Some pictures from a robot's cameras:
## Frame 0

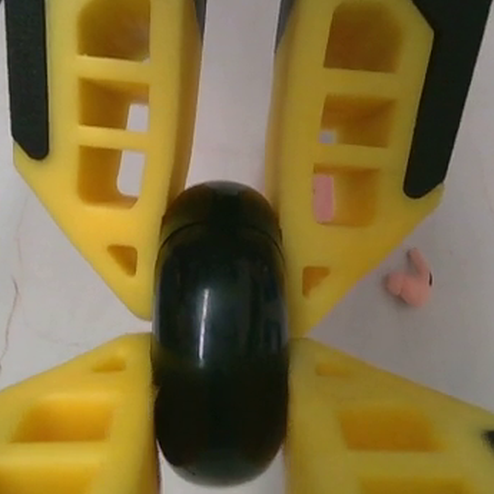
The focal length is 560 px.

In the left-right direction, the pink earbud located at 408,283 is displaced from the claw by 9.6cm to the right.
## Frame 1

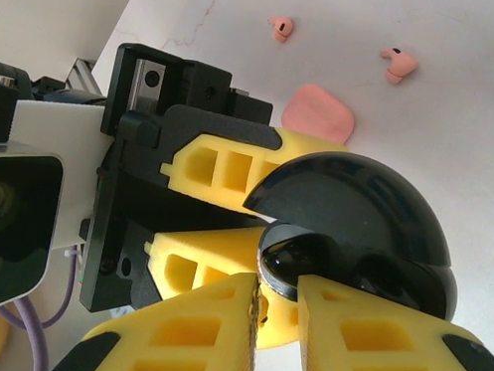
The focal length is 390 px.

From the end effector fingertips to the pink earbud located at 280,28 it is 29.1cm.
